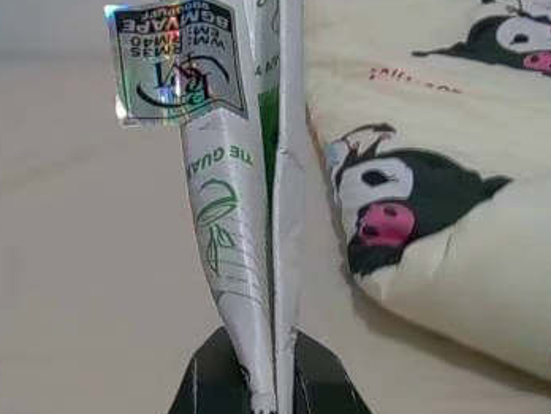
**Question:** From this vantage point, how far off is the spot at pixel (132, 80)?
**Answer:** around 11.2 centimeters

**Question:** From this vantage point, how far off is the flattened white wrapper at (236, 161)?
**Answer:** around 10.0 centimeters

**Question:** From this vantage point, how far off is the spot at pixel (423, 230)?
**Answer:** around 46.1 centimeters

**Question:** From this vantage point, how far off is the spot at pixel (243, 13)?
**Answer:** around 12.0 centimeters

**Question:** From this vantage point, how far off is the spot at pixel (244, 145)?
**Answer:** around 10.2 centimeters

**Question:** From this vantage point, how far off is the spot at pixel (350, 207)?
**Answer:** around 51.0 centimeters

